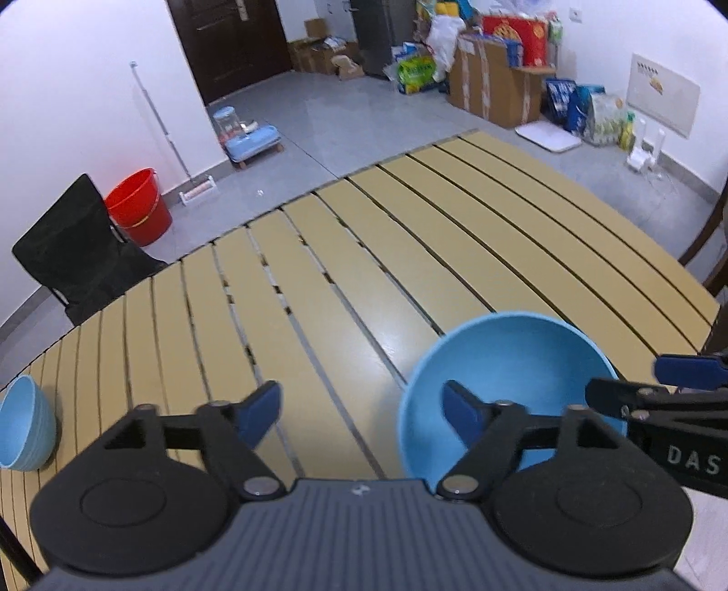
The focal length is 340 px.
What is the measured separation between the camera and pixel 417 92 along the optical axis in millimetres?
2024

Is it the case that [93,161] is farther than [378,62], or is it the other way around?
[378,62]

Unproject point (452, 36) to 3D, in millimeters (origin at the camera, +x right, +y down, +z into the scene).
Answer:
(472, -1441, 1356)

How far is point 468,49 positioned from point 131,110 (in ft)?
5.702

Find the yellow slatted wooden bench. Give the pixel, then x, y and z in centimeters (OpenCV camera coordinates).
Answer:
(410, 236), at (5.5, -8.3, 40.8)

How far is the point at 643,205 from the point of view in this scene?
105.0cm

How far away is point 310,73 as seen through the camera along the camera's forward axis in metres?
2.964

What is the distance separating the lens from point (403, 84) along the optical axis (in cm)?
198.2

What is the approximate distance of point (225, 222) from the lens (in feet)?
4.558

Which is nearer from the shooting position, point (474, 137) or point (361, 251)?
point (361, 251)

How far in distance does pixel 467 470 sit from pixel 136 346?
45.4cm

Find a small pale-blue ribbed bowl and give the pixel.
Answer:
[23,430]

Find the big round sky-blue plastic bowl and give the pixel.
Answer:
[523, 364]

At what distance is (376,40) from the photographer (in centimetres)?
205.8

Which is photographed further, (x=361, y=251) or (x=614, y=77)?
(x=614, y=77)

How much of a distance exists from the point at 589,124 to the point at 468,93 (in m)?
0.713

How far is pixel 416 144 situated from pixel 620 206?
3.283 feet

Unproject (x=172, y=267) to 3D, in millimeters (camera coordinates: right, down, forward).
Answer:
(-297, -56, 461)

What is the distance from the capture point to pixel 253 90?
2.932 metres

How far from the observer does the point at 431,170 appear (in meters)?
0.493
